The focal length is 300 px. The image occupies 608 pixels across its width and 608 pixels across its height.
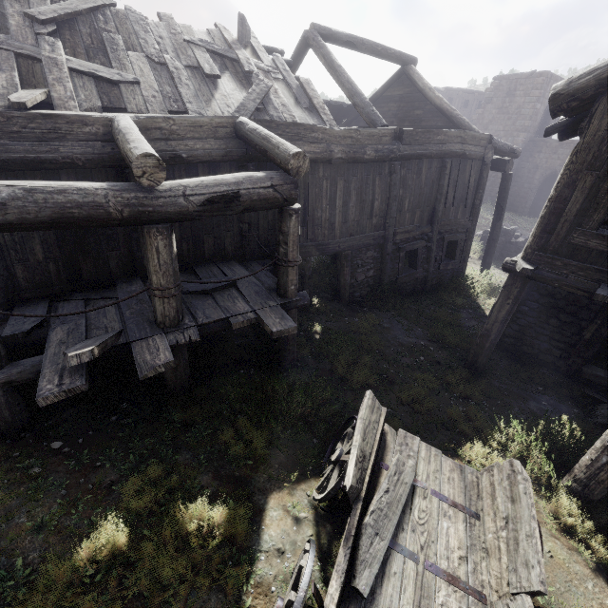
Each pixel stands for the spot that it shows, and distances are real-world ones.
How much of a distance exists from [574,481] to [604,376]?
15.6ft

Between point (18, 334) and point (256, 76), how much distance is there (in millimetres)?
7965

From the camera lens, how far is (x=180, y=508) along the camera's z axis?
140 inches

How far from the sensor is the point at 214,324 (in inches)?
216

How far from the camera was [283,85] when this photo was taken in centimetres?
852

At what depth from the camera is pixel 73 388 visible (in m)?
3.82

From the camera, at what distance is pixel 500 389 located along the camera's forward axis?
755 centimetres

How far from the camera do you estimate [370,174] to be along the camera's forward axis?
8820 millimetres

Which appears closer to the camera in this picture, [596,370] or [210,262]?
[210,262]

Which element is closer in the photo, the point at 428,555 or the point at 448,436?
the point at 428,555

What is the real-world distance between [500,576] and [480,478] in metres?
1.20

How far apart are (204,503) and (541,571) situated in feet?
11.7

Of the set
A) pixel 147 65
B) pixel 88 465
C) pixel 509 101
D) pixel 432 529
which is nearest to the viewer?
pixel 432 529

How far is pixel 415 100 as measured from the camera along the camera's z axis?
1290cm

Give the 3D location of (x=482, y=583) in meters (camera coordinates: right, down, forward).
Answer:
(1.79, 2.81, 3.05)

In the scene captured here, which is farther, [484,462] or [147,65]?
[147,65]

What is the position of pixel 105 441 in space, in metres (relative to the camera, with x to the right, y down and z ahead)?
(-2.79, 1.93, 4.28)

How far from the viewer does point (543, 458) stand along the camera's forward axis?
5.27m

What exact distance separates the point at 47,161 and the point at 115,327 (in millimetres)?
3003

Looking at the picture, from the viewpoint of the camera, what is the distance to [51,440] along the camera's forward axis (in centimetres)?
437

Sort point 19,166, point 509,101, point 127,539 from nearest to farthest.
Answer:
point 127,539, point 19,166, point 509,101

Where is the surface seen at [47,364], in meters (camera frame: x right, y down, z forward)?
(-3.50, 0.83, 4.16)

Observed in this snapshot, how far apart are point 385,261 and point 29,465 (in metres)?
9.67
